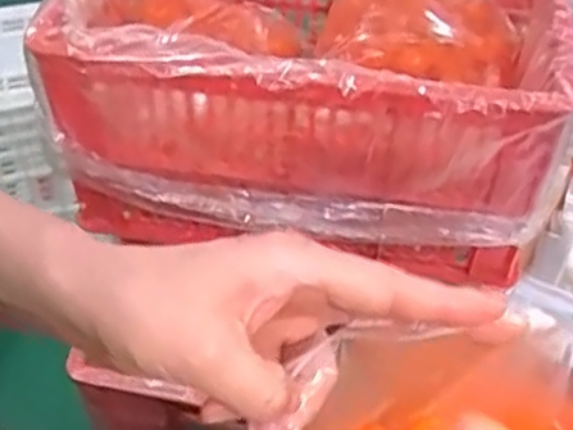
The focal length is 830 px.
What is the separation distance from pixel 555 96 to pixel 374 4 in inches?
10.08

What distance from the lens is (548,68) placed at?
0.694 meters

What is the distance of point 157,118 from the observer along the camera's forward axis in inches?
28.95

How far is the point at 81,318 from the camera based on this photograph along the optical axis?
0.319 meters

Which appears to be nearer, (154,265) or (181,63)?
(154,265)

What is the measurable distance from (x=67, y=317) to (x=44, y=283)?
1.6 cm

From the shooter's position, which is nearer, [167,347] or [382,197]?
[167,347]

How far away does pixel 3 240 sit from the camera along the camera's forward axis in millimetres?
339

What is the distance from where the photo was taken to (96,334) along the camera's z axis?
0.315m

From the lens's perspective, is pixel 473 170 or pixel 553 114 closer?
pixel 553 114

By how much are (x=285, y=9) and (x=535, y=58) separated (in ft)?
1.078

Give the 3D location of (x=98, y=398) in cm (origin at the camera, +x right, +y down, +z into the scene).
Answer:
(-18.0, 17.5, 80.0)

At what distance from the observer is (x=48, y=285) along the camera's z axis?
32.4 centimetres

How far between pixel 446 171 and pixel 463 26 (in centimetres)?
17.0

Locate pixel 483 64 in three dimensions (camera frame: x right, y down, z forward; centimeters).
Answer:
(18.6, -14.2, 78.2)

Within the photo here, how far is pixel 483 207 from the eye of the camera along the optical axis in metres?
0.741

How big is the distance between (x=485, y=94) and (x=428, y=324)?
369 millimetres

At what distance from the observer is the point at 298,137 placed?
0.732 meters

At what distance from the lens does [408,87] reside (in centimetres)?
65.3

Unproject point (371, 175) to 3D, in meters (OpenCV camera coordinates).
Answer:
(0.076, -0.036, 0.749)

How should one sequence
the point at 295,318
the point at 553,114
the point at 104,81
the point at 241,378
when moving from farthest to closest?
the point at 104,81 > the point at 553,114 > the point at 295,318 > the point at 241,378

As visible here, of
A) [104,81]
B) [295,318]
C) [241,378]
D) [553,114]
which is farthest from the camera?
[104,81]

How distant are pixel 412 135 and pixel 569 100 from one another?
5.07 inches
